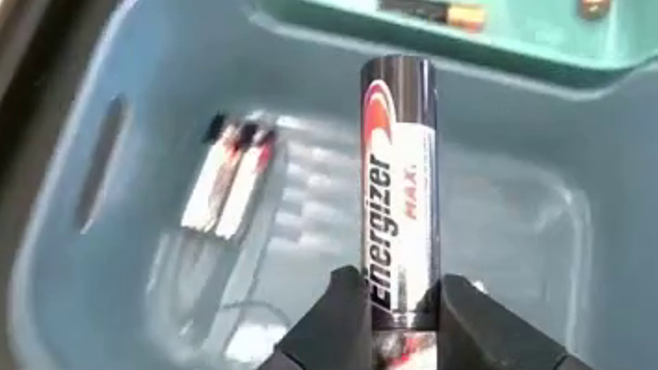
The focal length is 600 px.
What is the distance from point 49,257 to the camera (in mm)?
170

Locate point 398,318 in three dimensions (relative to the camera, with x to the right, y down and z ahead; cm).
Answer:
(1.2, 2.4, 10.6)

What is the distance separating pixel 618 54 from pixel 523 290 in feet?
0.41

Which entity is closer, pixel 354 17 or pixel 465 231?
pixel 354 17

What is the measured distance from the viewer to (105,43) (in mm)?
186

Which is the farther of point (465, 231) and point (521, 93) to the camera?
point (465, 231)

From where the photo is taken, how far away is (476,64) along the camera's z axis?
23.2cm

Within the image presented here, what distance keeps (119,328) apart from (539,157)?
0.18m

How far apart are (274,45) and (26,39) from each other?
0.11 metres

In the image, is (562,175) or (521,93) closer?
(521,93)

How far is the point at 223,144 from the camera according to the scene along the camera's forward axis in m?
0.25

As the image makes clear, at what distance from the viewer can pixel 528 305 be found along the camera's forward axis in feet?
0.82

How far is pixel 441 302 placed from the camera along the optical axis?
94 mm

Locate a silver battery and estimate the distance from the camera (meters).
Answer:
(402, 231), 0.109 meters

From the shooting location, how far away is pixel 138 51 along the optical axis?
196 mm

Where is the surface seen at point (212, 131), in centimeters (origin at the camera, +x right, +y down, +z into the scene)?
(-4.8, -2.2, 25.4)

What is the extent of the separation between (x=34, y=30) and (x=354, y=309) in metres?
0.24

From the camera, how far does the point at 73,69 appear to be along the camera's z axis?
27.3 cm
